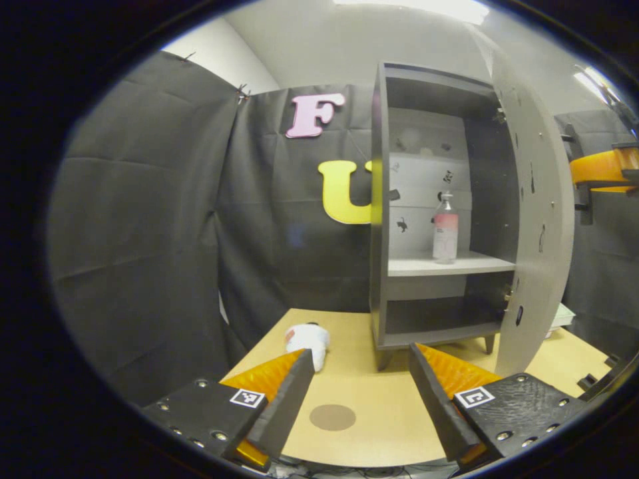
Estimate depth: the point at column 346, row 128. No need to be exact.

Approximately 0.87 meters.

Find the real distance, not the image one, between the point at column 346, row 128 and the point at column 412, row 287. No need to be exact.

Approximately 0.84 meters.

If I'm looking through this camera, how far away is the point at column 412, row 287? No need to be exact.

Approximately 0.67 meters.

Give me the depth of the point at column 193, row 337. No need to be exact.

Approximately 0.72 meters.

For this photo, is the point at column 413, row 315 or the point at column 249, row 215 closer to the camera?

The point at column 413, row 315.

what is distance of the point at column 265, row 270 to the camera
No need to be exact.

Approximately 0.94 meters.

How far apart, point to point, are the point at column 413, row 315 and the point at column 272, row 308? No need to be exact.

Approximately 0.67 meters.

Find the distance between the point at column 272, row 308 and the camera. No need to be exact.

Approximately 0.97 meters.

